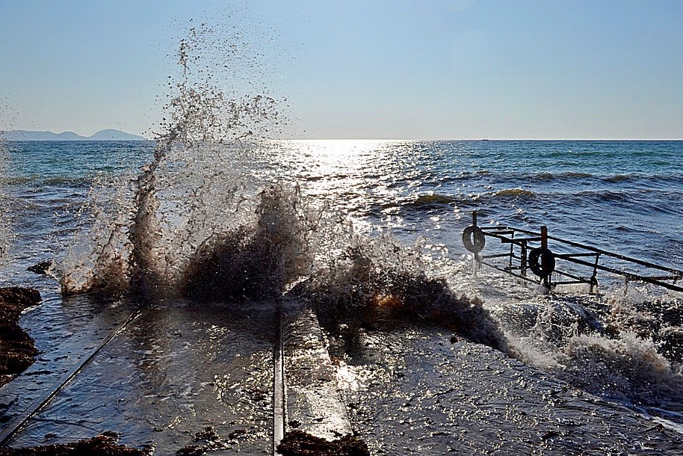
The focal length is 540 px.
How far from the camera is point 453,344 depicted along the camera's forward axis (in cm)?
532

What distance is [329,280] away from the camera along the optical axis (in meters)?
6.87

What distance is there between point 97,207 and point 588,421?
682cm

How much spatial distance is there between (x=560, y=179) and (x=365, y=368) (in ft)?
99.1

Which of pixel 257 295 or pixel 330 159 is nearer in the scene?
pixel 257 295

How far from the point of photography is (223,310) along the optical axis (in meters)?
5.90

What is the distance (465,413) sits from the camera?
12.4 ft

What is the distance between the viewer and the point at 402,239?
13.9 meters

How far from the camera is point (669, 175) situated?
3449cm

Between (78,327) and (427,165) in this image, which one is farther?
(427,165)

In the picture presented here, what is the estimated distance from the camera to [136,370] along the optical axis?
4021 mm

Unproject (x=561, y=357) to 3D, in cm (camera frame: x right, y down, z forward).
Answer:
(220, 130, 542)

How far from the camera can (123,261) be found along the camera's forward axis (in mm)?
7150

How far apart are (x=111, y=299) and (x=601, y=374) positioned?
5.24 metres

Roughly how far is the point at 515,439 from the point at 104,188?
7017mm

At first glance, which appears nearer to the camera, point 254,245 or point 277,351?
point 277,351

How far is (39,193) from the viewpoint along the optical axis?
22784 millimetres

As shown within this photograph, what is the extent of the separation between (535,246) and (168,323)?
11.2 m

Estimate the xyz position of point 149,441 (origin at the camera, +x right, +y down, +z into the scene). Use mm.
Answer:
(-1090, 1208, 3012)

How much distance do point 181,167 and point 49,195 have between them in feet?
53.1

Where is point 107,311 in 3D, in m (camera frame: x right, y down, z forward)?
(-2.50, 0.89, 5.68)

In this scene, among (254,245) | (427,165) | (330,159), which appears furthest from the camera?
(330,159)

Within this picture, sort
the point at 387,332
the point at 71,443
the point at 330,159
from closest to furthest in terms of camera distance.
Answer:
the point at 71,443, the point at 387,332, the point at 330,159
